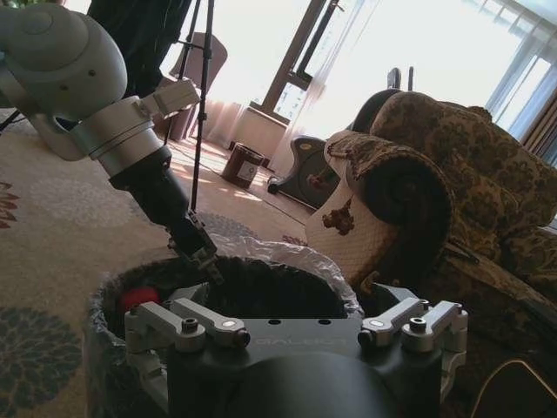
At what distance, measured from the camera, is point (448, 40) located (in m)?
3.07

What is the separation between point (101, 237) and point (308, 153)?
69.30 inches

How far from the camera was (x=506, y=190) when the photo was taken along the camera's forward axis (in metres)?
1.52

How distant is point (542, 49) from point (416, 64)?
114.7 centimetres

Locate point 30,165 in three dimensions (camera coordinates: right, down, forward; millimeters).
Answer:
(-915, -173, 1265)

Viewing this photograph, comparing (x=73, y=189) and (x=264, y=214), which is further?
(x=264, y=214)

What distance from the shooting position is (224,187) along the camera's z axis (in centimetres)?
216.3

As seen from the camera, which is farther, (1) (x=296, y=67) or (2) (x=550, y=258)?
(1) (x=296, y=67)

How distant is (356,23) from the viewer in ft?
9.96

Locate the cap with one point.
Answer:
(140, 299)

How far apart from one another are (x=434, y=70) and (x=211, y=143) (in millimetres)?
2211

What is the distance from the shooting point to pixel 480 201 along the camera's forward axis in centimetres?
142.2

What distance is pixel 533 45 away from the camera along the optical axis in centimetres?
308.0

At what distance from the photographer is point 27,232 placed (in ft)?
3.02

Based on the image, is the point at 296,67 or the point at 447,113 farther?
the point at 296,67

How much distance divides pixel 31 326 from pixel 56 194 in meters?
0.63

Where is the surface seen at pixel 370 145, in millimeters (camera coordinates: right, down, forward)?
(291, -200, 1030)

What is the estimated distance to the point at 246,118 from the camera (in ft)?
11.05
